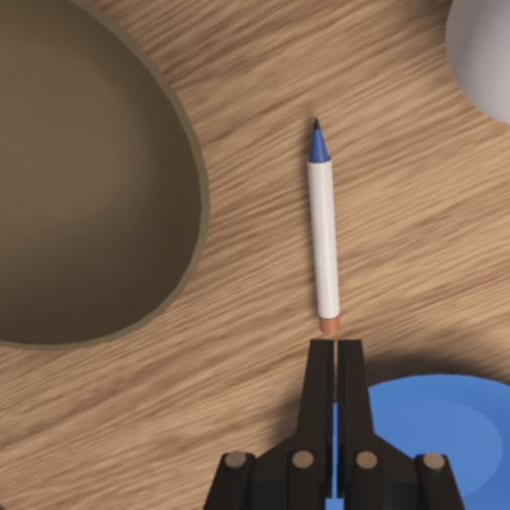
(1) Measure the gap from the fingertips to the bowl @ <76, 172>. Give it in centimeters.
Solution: approx 13.2 cm
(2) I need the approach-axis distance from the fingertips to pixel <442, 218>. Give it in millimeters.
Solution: Estimated 80 mm.
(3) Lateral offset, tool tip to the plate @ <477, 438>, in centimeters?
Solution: Close to 7.3 cm to the right.
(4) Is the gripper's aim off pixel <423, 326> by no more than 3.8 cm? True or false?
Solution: false
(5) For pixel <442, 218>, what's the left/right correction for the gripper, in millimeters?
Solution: 45 mm to the right, approximately.
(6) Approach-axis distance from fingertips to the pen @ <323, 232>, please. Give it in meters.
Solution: The pen @ <323, 232> is 0.071 m ahead.
